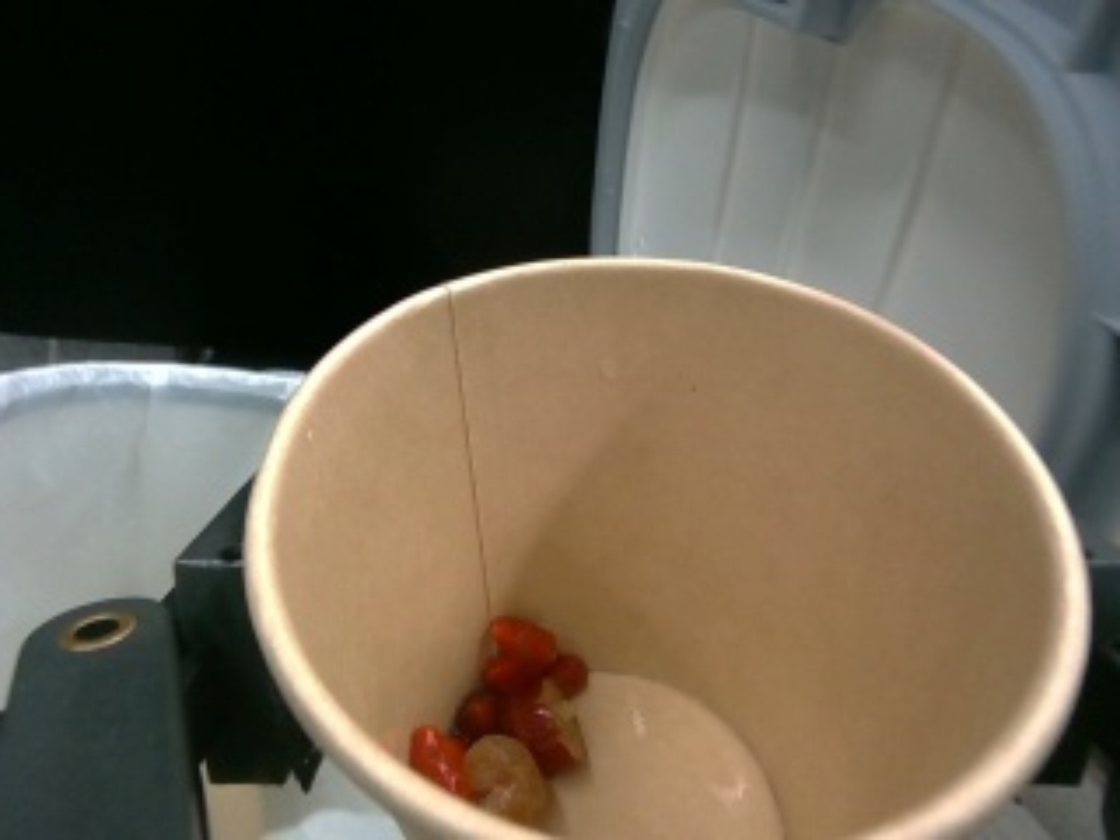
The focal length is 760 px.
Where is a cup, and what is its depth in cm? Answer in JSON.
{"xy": [652, 526], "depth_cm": 13.4}
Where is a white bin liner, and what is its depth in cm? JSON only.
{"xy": [22, 509], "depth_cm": 23.5}
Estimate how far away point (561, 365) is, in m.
0.110
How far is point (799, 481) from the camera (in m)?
0.106
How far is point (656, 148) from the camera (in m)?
0.225
